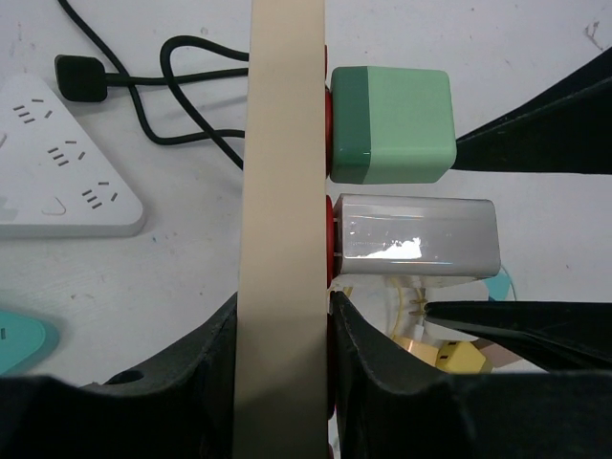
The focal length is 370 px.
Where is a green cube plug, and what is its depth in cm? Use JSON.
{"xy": [394, 126], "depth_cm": 13.2}
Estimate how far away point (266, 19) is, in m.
0.14
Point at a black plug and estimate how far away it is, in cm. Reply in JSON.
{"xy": [79, 74], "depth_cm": 30.2}
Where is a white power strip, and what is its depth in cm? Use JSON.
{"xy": [62, 190], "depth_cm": 28.0}
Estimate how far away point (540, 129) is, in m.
0.15
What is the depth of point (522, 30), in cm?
49.8
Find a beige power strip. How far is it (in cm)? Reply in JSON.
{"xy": [281, 378], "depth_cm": 11.0}
